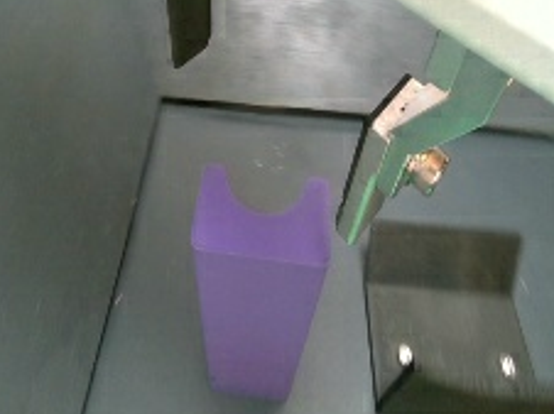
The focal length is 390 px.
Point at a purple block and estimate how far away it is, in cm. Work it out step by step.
Pixel: (258, 275)
Edges: (198, 275), (319, 292)
Apparent span = √((319 - 198)² + (292 - 275)²) = 122 px
Actual span ≈ 5.5 cm
Depth = focal length × actual span / apparent span = 390 × 5.5 / 122 = 17.6 cm
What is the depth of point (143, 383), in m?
0.283
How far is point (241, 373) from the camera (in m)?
0.253
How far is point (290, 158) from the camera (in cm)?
38.5
